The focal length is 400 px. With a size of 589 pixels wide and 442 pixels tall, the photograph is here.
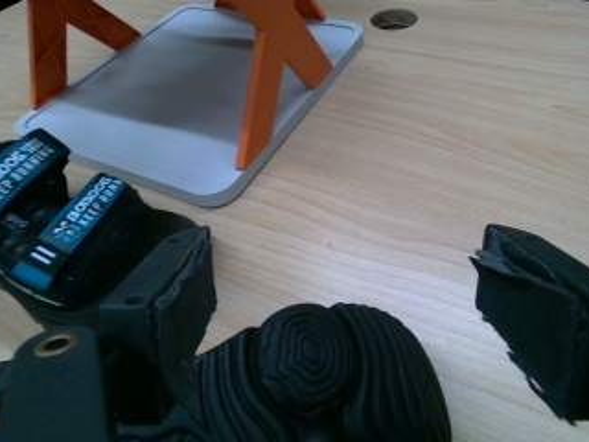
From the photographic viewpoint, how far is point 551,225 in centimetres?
23.6

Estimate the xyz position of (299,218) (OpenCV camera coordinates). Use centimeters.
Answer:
(0.3, -0.2, 26.8)

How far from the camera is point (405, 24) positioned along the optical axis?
413 mm

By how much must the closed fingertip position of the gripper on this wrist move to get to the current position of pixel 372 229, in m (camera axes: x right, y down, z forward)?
(0.036, -0.001, 0.141)

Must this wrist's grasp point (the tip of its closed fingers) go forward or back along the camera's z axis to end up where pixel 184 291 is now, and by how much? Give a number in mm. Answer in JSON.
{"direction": "back", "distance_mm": 31}

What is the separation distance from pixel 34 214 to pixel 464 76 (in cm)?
33.7

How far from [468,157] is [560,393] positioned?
23.7 centimetres

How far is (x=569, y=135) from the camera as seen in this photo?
28.1 centimetres

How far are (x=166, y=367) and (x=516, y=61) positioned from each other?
0.390m

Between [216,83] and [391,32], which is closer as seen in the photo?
[216,83]

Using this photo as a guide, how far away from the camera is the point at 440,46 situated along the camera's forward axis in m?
0.377

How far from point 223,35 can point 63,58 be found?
156mm

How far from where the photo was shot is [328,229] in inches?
10.17

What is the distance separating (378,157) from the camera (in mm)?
294

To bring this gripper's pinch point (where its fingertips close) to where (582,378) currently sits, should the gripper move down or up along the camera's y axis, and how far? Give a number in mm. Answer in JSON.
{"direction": "down", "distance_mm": 21}

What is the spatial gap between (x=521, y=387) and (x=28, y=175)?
0.871 ft

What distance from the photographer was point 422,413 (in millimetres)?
146

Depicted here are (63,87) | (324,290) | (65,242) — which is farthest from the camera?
(63,87)

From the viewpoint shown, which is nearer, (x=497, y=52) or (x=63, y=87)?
(x=497, y=52)

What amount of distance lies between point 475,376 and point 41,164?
0.807ft

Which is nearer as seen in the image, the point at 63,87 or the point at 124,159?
the point at 124,159

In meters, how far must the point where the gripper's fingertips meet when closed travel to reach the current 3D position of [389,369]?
0.066

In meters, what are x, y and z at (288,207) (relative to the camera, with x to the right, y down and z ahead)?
(-0.004, -0.009, 0.275)

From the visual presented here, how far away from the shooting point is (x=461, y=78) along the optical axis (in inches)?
13.46

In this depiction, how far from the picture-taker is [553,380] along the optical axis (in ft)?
0.239

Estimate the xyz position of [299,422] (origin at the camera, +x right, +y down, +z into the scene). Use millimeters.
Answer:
(2, 72, 143)

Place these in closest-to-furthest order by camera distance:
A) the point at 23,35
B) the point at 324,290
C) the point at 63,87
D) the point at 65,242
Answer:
the point at 65,242
the point at 324,290
the point at 63,87
the point at 23,35
